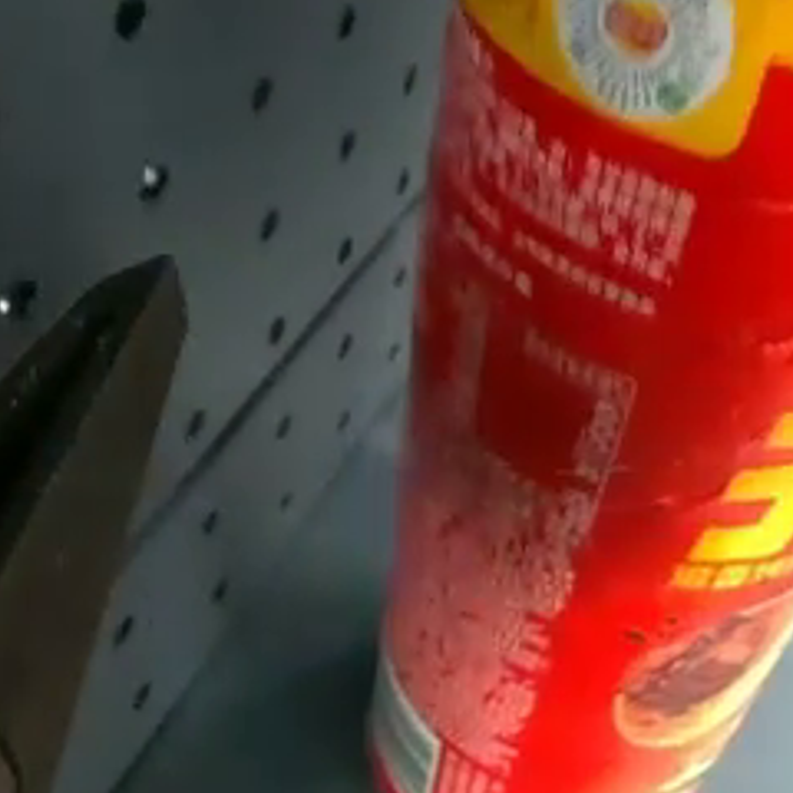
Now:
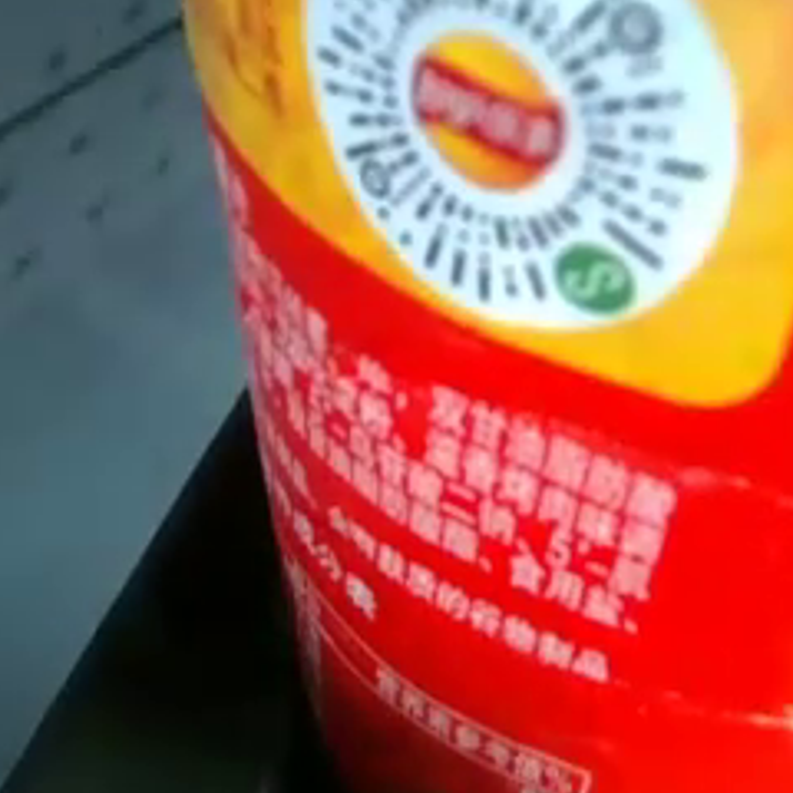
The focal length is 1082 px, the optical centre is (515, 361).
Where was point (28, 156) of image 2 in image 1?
[376, 295]
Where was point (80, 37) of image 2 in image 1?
[426, 154]
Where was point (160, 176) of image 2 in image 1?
hidden
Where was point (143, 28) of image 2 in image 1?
hidden
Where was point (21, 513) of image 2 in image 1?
hidden
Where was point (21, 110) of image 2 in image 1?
[380, 243]
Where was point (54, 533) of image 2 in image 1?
hidden
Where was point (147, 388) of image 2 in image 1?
hidden
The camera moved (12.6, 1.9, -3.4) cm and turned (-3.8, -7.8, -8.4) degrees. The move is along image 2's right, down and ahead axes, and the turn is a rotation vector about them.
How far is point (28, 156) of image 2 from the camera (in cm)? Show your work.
Same point in image 1: (376, 295)
Lens distortion: small
Corrected for the turn = (376, 295) rotated by (3.8, 7.8, 8.4) degrees = (540, 215)
Disparity in x = 540 − 28 = 512 px
Pixels from centre = 540 − 515 = 25 px
Depth = (focal length × move right − pixels from centre × move ahead) ÷ disparity = (1082 × 12.6 − 25 × (-3.4)) ÷ 512 = (13633.2 − (-85)) ÷ 512 = 13718.2 ÷ 512 = 26.8 cm
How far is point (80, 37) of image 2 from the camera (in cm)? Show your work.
Same point in image 1: (426, 154)
Lens distortion: small
Corrected for the turn = (426, 154) rotated by (3.8, 7.8, 8.4) degrees = (610, 79)
Disparity in x = 610 − 80 = 530 px
Pixels from centre = 610 − 515 = 95 px
Depth = (focal length × move right − pixels from centre × move ahead) ÷ disparity = (1082 × 12.6 − 95 × (-3.4)) ÷ 530 = (13633.2 − (-323)) ÷ 530 = 13956.2 ÷ 530 = 26.3 cm
